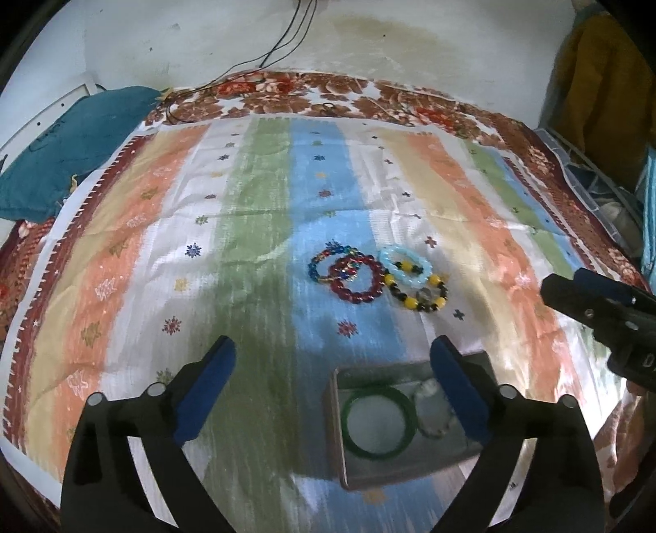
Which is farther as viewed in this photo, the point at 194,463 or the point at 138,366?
the point at 138,366

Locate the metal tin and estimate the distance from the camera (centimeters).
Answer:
[340, 451], 13.1 centimeters

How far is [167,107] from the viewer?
22.55 inches

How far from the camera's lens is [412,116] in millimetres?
686

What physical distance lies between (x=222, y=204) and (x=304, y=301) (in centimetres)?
21.1

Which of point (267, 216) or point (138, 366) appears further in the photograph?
point (267, 216)

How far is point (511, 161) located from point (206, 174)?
3.153 ft

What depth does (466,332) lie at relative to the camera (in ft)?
0.880

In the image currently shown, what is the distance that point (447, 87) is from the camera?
0.757 metres

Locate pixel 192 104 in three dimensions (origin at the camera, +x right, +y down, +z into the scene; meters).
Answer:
(-0.454, -0.538, 0.591)

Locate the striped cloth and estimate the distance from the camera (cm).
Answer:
(254,213), 35.1 cm

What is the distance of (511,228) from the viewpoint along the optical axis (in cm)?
42.4

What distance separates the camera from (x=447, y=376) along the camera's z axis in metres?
0.090

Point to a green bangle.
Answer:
(379,422)

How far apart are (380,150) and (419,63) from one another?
23.65 inches

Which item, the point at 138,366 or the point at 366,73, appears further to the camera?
the point at 366,73

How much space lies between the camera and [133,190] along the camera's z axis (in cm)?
35.7

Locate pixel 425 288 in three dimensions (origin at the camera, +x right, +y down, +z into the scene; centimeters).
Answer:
(11.6, 2.2, 30.0)

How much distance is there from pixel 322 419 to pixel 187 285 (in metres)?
0.210

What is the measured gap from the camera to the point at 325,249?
328 mm
